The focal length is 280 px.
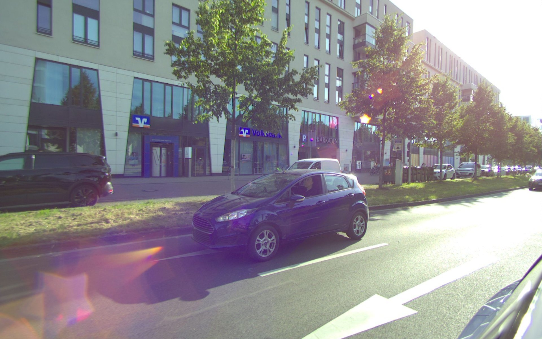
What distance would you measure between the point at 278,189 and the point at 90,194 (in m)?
6.67

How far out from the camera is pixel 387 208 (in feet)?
35.0

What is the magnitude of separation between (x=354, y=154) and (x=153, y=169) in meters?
26.1

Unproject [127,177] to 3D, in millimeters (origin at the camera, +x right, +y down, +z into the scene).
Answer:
(-9815, 733, 19681)

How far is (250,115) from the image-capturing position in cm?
968

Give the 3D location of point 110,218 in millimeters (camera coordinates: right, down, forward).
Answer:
(-3747, 1201, 6687)

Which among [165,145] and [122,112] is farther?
[165,145]

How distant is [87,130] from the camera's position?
719 inches

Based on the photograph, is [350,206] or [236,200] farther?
[350,206]

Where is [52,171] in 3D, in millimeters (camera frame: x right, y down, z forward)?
(-6000, 142, 7820)

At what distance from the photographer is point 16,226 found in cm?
580

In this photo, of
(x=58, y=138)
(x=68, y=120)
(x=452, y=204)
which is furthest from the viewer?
(x=58, y=138)

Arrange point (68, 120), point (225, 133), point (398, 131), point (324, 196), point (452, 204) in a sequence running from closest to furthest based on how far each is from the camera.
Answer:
point (324, 196)
point (452, 204)
point (398, 131)
point (68, 120)
point (225, 133)

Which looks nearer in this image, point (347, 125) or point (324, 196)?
point (324, 196)

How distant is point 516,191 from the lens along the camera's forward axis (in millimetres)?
17900

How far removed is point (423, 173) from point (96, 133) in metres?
25.2

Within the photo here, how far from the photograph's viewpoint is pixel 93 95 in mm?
18186

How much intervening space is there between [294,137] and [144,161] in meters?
15.6

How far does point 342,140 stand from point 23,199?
107ft

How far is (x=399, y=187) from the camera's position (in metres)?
16.9

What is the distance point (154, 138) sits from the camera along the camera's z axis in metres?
20.5

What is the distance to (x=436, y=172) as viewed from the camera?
2819 centimetres

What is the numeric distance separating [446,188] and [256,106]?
563 inches
